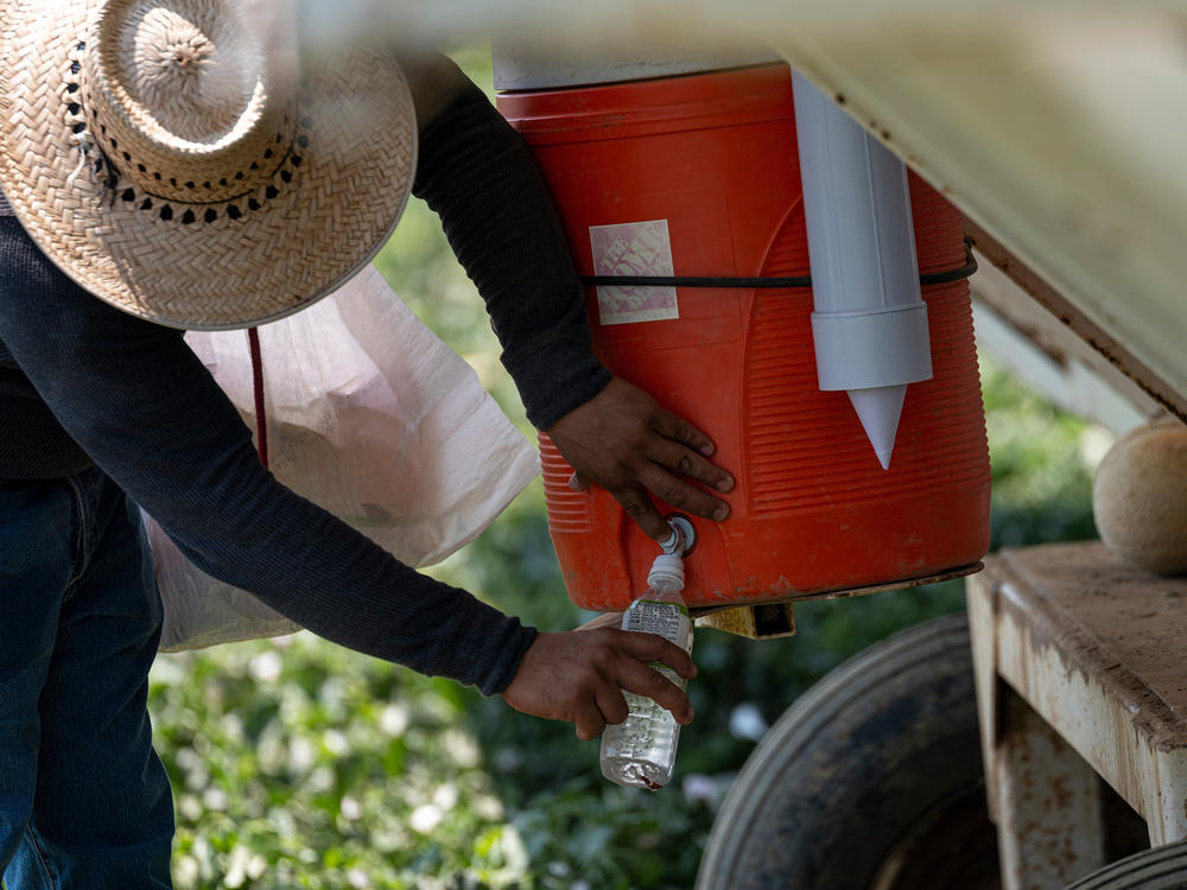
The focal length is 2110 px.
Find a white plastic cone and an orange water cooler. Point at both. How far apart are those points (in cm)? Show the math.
White plastic cone: at (880, 417), depth ≈ 175.0 cm
Orange water cooler: at (750, 347), depth ≈ 179.6 cm
Gap in the image plane ≈ 12.0 cm
Depth gap = 179.6 − 175.0 = 4.6 cm
Distance = √(gap in the image plane² + depth gap²) = √(12.0² + 4.6²) = 12.9 cm
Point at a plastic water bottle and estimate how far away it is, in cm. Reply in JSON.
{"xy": [645, 717], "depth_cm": 182.3}
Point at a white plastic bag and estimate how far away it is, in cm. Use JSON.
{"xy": [354, 444], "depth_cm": 208.5}
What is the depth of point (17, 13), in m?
1.635
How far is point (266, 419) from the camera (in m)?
2.088
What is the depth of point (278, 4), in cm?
153.8
